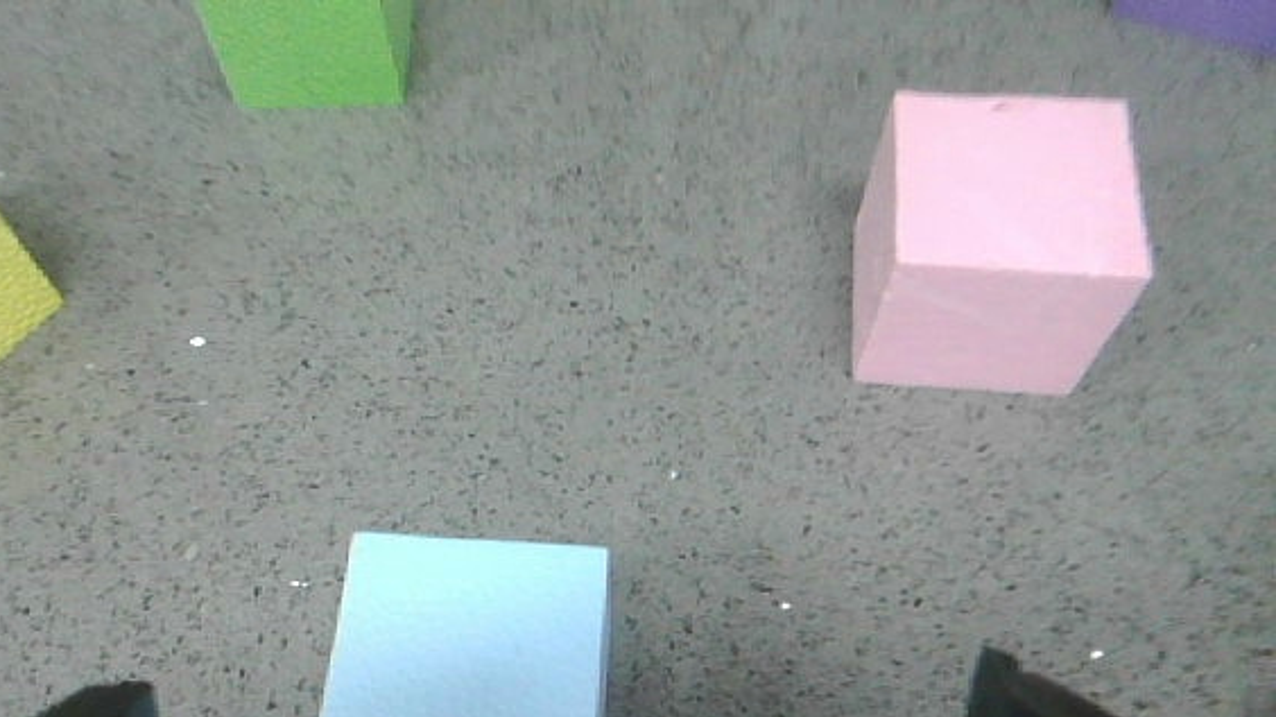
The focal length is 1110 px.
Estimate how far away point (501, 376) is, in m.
0.34
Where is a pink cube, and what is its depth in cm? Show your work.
Location: (1001, 249)
Edge pixels: (997, 391), (1010, 97)
Size in pixels = sqrt((1010 - 997)^2 + (391 - 97)^2) = 294 px
Actual size ≈ 8.1 cm
Depth = focal length * actual size / size in pixels = 1110 * 8.1 / 294 = 30.6 cm
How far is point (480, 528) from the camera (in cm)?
32.2
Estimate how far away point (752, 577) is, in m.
0.31
